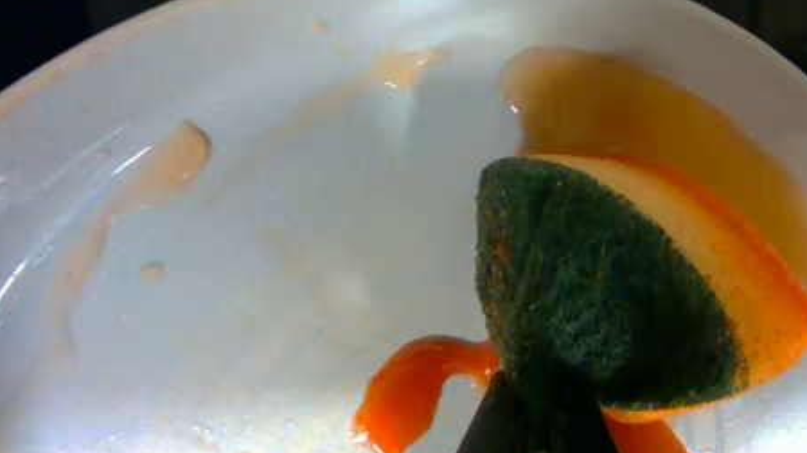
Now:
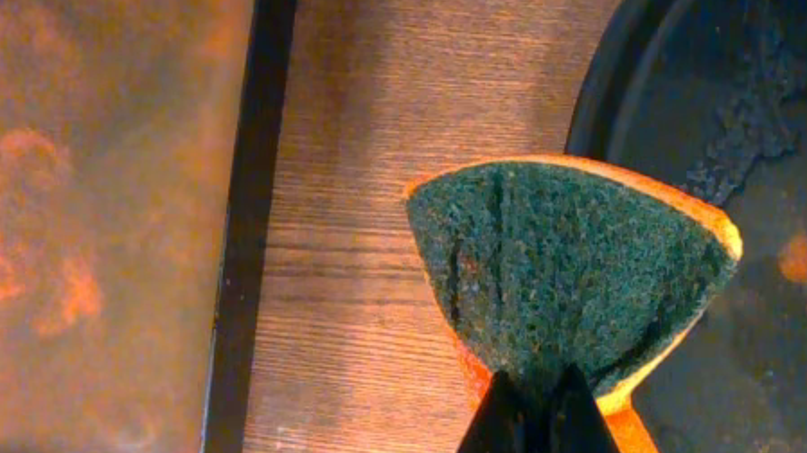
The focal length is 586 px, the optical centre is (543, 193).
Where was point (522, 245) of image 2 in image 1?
moved
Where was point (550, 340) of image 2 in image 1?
moved
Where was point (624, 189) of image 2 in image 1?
moved
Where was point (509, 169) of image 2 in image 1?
moved
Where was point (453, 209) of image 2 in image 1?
moved
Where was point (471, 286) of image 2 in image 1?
moved
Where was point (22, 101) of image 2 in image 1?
out of view
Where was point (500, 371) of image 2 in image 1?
on the gripper
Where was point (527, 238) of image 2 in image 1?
moved
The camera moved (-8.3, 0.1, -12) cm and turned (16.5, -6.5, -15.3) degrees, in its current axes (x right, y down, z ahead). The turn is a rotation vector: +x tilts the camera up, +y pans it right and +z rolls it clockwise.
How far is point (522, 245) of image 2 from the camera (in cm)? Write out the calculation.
Same point in image 1: it moved, so can't triangulate
Estimated depth: about 9.2 cm
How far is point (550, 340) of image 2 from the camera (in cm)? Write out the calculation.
Same point in image 1: it moved, so can't triangulate
Estimated depth: about 9.0 cm
